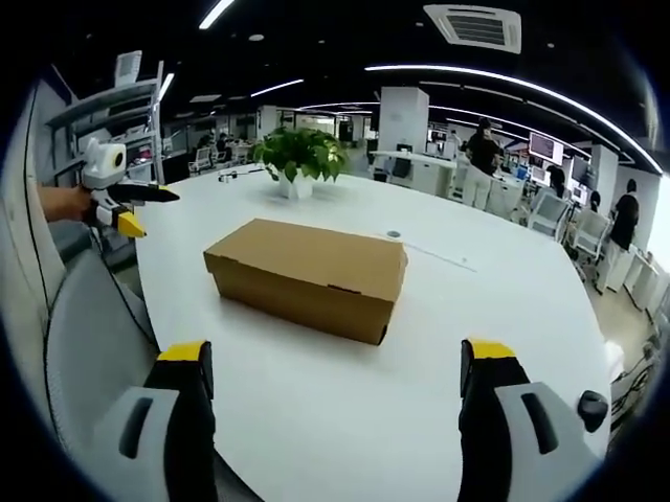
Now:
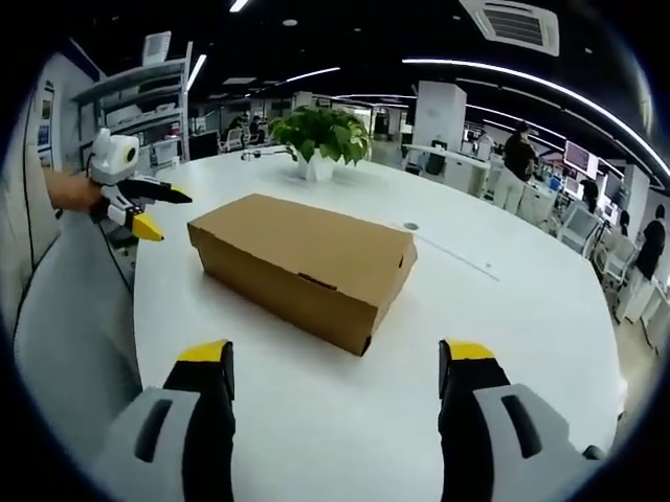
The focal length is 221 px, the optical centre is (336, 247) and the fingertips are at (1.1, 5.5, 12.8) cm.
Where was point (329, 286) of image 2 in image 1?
[354, 291]
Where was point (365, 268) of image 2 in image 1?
[375, 275]
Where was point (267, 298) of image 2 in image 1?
[285, 309]
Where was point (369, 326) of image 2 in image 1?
[385, 318]
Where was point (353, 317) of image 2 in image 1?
[370, 313]
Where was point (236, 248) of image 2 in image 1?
[261, 270]
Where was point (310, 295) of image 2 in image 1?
[329, 301]
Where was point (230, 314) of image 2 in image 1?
[254, 328]
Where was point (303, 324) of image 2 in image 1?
[321, 327]
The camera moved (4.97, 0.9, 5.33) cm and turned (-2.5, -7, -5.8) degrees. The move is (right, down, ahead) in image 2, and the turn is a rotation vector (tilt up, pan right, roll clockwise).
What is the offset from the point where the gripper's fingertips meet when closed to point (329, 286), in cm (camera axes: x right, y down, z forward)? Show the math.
In image 1: (354, 291)
Lens distortion: small
Without the rotation = (354, 291) rotated by (2.5, 7, 5.8) degrees = (377, 285)
Parallax in x = 377 - 329 = 48 px
Pixels from centre = 377 - 336 = 41 px
Depth = (focal length * move right - pixels from centre * move ahead) / parallax = (221 * 4.97 - 41 * 5.33) / 48 = (1098.37 - 218.53) / 48 = 879.84 / 48 = 18.3 cm
Right of the camera = (x - centre x) * depth / focal length = (329 - 336) * 18.3 / 221 = -0.6 cm
Down from the camera = (y - centre y) * depth / focal length = (286 - 247) * 18.3 / 221 = 3.2 cm
From the fingertips = (right, down, depth) - fingertips = (-0.6, 3.2, 18.3) - (1.1, 5.5, 12.8) = (-1.7, -2.3, 5.5) cm
Between the fingers? no
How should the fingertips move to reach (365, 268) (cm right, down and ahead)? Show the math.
In image 1: (375, 275)
Lens distortion: small
Without the rotation = (375, 275) rotated by (2.5, 7, 5.8) degrees = (401, 271)
Parallax in x = 401 - 365 = 36 px
Pixels from centre = 401 - 336 = 65 px
Depth = (focal length * move right - pixels from centre * move ahead) / parallax = (221 * 4.97 - 65 * 5.33) / 36 = (1098.37 - 346.45) / 36 = 751.92 / 36 = 20.9 cm
Right of the camera = (x - centre x) * depth / focal length = (365 - 336) * 20.9 / 221 = 2.7 cm
Down from the camera = (y - centre y) * depth / focal length = (268 - 247) * 20.9 / 221 = 2.0 cm
From the fingertips = (right, down, depth) - fingertips = (2.7, 2.0, 20.9) - (1.1, 5.5, 12.8) = (1.6, -3.5, 8.1) cm
Between the fingers? no
